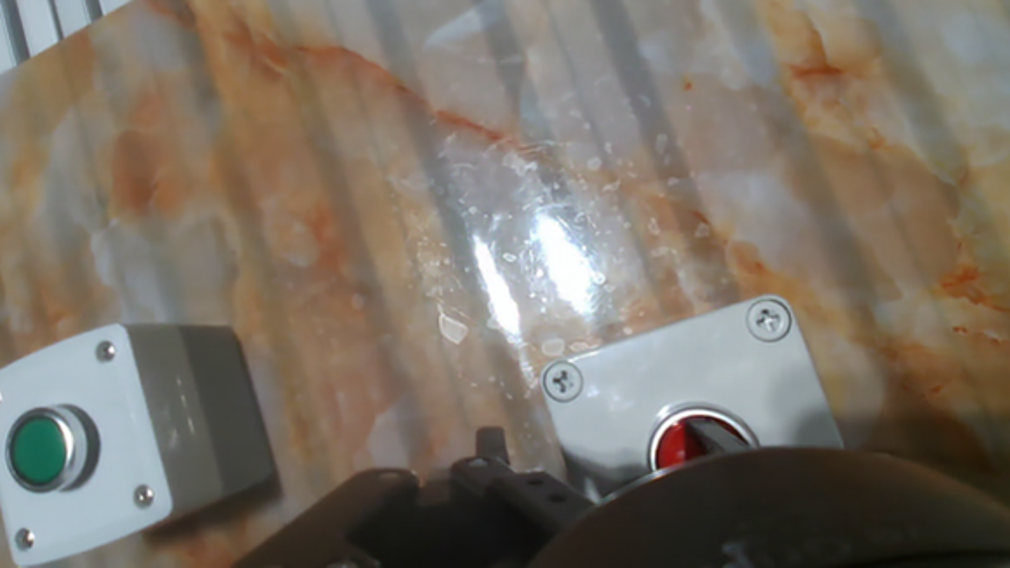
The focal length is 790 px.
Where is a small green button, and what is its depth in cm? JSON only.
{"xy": [37, 446], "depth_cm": 27.3}
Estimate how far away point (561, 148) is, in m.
0.325
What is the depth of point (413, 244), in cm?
33.7
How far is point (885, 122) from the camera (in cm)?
29.6
